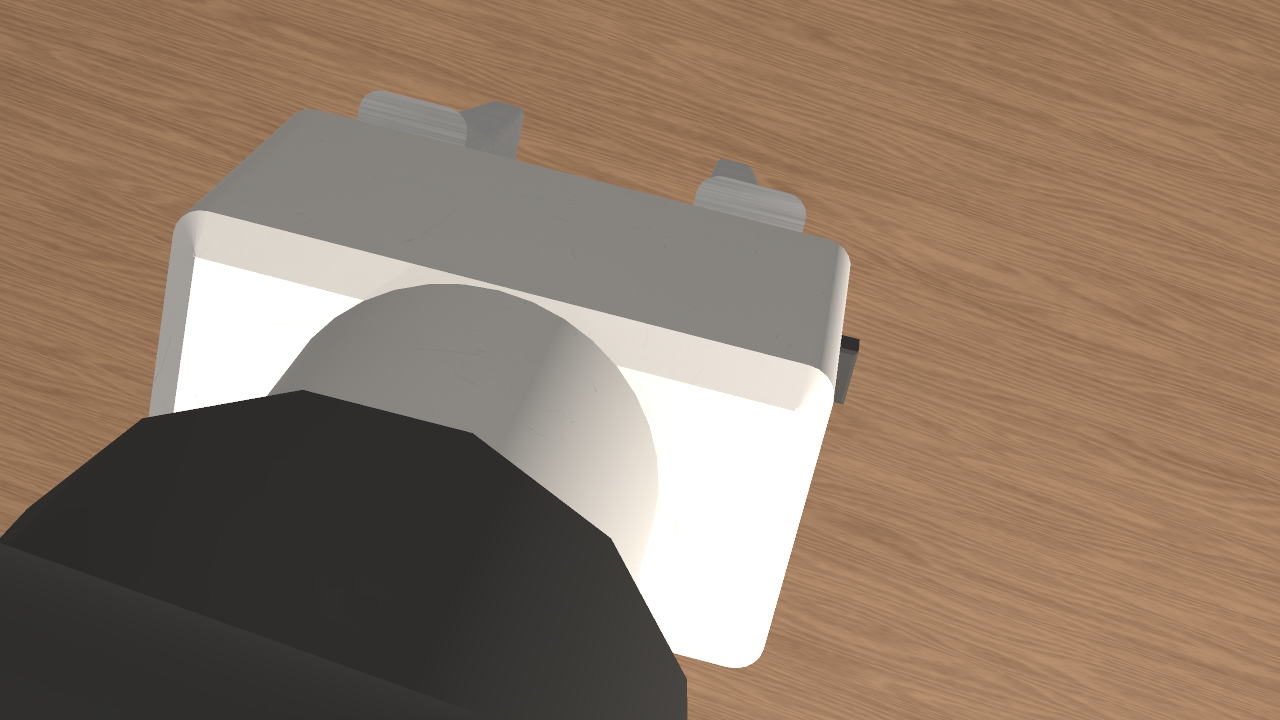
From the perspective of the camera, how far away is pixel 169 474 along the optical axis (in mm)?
170

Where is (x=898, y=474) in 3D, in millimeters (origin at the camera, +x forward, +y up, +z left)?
(1323, -74, -166)

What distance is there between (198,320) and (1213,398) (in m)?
1.158

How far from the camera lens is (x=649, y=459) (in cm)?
24.0

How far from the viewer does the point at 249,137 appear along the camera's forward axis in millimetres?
1342

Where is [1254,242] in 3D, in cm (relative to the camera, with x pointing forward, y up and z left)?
(133.5, 7.6, -39.9)

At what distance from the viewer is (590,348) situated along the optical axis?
0.238 meters

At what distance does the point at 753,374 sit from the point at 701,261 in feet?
0.096

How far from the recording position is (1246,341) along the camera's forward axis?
52.35 inches

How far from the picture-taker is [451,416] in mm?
208

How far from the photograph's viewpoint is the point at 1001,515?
1.321 meters

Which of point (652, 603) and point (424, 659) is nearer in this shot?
point (424, 659)

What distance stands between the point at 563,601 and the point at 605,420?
60 millimetres

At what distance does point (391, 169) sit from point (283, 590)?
13.1cm

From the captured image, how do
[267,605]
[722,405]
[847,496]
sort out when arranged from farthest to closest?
[847,496] → [722,405] → [267,605]

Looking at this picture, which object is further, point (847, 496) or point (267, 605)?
point (847, 496)

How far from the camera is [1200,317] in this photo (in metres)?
1.331

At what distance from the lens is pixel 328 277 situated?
0.247 m

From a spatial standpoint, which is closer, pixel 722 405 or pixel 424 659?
pixel 424 659

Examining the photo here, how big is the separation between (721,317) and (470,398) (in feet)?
0.165

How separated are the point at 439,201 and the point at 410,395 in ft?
0.210

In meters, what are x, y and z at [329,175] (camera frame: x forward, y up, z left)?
(0.269, 0.024, 0.041)

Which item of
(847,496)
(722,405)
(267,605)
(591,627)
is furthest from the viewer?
(847,496)
